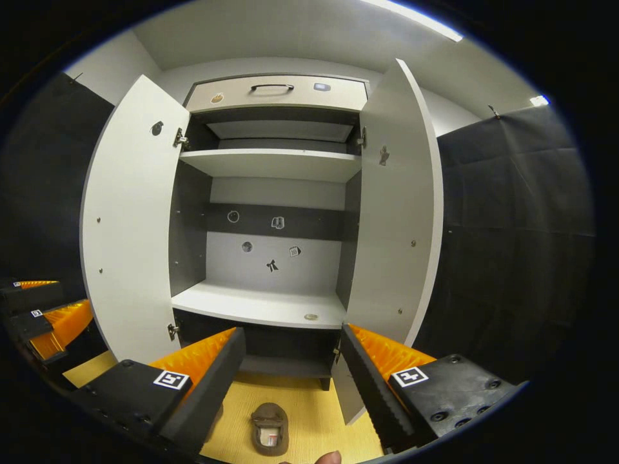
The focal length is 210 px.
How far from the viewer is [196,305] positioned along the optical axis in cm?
46.4

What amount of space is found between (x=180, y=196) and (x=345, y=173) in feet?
1.619

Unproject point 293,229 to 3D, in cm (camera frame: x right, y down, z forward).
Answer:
(-5.9, -1.2, 74.5)

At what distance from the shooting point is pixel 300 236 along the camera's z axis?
2.453 ft

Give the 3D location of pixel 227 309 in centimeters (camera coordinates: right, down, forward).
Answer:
(-21.7, 23.6, 48.6)

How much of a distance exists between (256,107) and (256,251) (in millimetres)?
549

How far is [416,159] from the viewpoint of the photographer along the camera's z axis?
0.744 feet

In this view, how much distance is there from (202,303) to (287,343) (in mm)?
333

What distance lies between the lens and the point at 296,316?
50.2 centimetres

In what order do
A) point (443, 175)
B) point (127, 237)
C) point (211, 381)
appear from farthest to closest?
1. point (443, 175)
2. point (127, 237)
3. point (211, 381)

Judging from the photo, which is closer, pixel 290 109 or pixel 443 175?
pixel 290 109

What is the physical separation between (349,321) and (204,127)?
74.8 centimetres

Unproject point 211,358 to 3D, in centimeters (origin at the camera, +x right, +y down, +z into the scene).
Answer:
(-5.6, 8.7, 9.1)

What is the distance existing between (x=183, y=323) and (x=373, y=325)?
548 millimetres

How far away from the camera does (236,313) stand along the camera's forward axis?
47.0 centimetres

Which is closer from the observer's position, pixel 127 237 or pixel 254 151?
pixel 127 237

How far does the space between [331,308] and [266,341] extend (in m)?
0.271

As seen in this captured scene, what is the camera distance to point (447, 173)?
3.219 ft

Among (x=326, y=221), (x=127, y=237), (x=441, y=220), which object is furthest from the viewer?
(x=326, y=221)

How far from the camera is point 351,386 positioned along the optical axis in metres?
0.298

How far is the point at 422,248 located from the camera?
0.702 ft

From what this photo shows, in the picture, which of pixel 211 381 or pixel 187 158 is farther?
pixel 187 158

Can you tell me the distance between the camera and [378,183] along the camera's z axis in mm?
364
